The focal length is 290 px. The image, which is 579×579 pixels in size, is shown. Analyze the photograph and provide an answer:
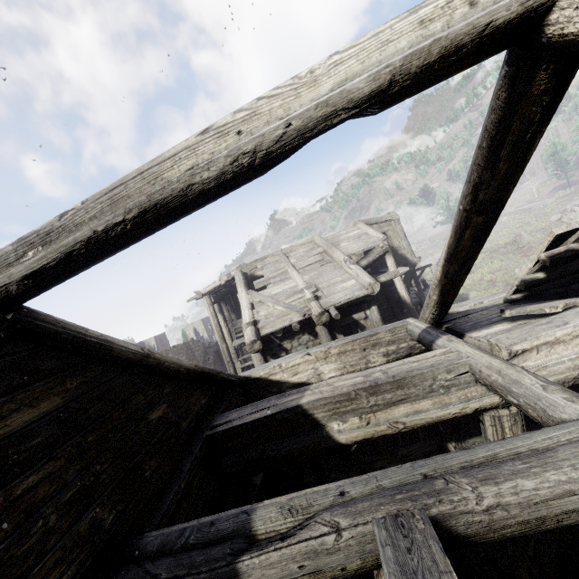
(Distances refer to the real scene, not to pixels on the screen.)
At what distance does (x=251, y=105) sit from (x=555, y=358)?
4849 mm

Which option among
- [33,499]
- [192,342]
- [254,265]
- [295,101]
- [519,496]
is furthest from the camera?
[192,342]

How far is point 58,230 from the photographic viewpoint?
214cm

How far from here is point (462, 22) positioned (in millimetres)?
1639

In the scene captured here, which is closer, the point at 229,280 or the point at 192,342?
the point at 229,280

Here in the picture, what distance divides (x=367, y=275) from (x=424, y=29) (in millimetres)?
9441

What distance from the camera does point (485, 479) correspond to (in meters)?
2.10

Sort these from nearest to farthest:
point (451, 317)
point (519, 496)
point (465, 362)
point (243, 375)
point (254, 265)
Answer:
point (519, 496)
point (465, 362)
point (451, 317)
point (243, 375)
point (254, 265)

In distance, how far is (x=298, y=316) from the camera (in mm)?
10445

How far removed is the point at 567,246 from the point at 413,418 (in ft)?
11.8

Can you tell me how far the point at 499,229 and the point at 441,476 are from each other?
2462 inches

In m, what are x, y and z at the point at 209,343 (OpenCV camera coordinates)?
(-9.84, 6.61, 35.56)

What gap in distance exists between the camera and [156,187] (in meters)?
2.01

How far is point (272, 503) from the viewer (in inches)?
102

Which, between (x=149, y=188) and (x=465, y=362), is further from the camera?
(x=465, y=362)

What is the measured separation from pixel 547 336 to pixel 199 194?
4.70m

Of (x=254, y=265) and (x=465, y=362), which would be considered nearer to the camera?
(x=465, y=362)

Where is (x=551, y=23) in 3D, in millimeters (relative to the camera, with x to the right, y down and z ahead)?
(1520, -1541, 1681)

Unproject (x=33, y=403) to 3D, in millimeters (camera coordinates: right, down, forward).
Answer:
(-2185, 978, 2475)

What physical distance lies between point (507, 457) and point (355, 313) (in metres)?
8.96

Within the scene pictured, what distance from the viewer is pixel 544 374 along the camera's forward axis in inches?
153

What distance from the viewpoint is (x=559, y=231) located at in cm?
436

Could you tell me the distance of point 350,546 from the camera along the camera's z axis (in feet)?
6.81
